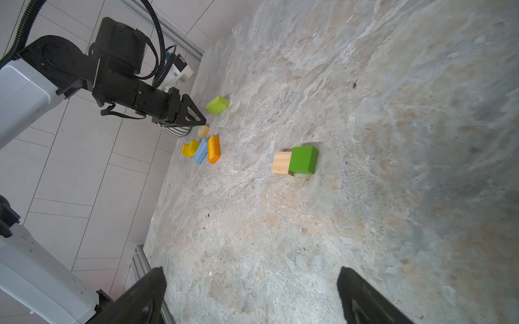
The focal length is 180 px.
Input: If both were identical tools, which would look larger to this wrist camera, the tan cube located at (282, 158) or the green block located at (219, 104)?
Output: the tan cube
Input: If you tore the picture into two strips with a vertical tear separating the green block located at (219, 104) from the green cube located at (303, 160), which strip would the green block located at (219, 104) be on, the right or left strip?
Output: left
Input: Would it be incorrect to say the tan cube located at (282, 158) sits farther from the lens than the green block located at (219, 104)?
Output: yes
